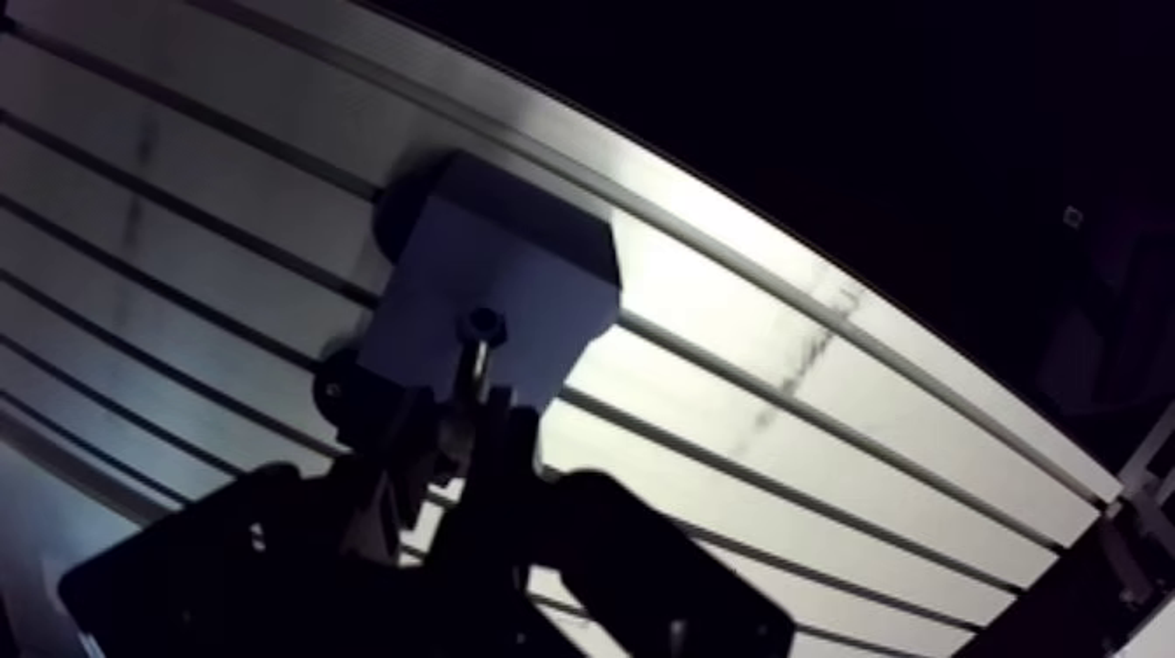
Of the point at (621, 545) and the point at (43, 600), the point at (43, 600) is lower.
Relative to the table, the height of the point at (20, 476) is 15mm.
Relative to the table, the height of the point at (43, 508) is 16mm.
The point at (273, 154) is 0mm above the table.
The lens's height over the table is 282mm.
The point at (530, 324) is 69mm above the table.
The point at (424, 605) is 220mm above the table.
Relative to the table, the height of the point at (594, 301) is 69mm.
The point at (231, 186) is 0mm above the table.
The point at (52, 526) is 16mm above the table.
